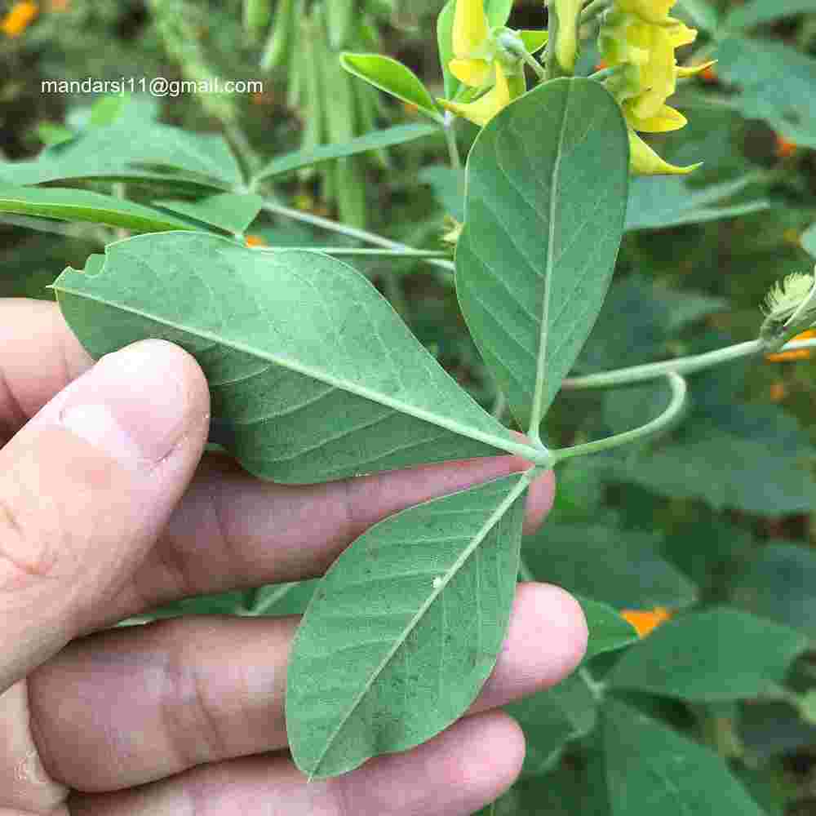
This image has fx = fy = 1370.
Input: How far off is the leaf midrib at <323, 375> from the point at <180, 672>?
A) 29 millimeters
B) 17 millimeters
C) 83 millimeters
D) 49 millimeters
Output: C
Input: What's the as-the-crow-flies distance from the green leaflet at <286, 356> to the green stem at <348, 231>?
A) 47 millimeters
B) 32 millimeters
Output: A
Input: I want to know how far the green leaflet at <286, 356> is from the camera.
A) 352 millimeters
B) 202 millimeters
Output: B
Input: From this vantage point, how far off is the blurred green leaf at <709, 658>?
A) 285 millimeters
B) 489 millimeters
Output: A
